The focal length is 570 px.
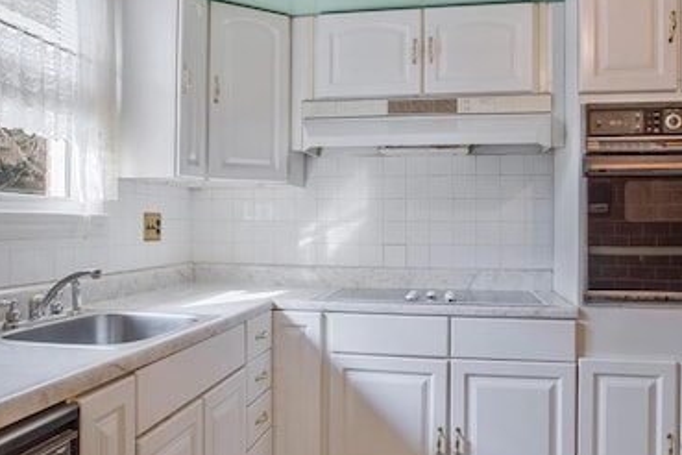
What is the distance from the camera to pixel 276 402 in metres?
2.25

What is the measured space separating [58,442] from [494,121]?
6.01ft

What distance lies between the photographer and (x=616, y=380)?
6.61ft

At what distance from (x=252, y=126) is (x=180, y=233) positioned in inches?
27.3

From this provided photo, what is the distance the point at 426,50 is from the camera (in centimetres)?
232

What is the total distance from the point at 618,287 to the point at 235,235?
1.70 meters

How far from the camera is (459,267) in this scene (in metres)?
2.59

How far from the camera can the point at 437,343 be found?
6.96ft

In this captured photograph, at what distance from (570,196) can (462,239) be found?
558 mm

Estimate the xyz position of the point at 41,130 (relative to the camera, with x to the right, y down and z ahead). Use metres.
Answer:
(-0.97, -0.31, 1.84)

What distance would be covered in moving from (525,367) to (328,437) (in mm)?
798

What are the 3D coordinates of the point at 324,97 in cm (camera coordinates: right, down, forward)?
(-7, -55, 242)

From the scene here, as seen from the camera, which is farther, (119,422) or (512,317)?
(512,317)

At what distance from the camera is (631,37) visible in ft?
6.64

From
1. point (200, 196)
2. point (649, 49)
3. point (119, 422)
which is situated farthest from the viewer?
point (200, 196)

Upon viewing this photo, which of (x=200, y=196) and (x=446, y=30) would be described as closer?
(x=446, y=30)

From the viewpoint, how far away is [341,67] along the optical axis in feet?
7.88

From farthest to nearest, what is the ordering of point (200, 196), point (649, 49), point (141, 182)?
point (200, 196)
point (141, 182)
point (649, 49)

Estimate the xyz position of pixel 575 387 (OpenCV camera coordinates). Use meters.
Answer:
(0.84, 0.57, 2.03)

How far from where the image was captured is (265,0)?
2.32 m

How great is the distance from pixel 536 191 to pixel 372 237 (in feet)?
2.52

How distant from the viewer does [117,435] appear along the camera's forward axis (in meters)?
1.24

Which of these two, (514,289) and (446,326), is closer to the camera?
(446,326)
